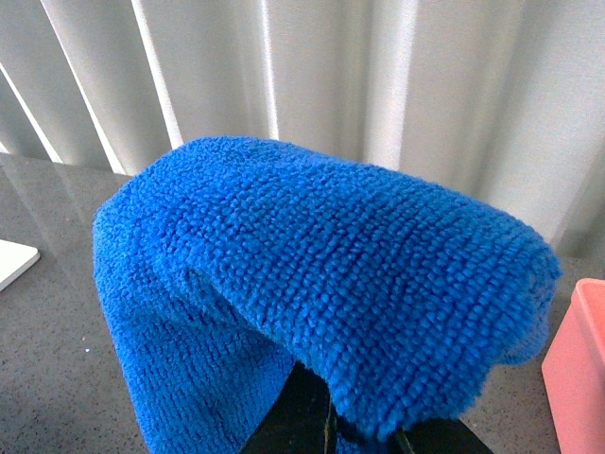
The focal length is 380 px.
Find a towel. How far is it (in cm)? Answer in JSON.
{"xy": [313, 284], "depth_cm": 6.7}
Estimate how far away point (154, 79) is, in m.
0.497
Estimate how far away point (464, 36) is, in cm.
37.6
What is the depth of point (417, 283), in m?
0.066
